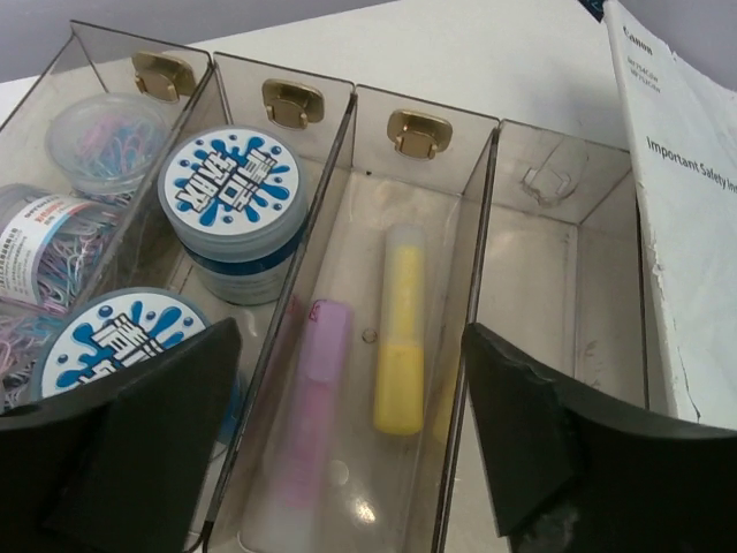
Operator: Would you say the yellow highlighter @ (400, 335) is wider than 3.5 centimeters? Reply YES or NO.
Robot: NO
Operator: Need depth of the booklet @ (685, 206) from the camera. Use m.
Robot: Around 0.235 meters.
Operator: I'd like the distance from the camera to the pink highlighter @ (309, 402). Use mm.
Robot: Somewhere near 228 millimeters.
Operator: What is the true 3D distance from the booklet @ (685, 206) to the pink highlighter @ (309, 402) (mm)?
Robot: Looks like 222 millimeters.
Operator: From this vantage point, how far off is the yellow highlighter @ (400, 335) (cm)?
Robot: About 23.4 centimeters from the camera.
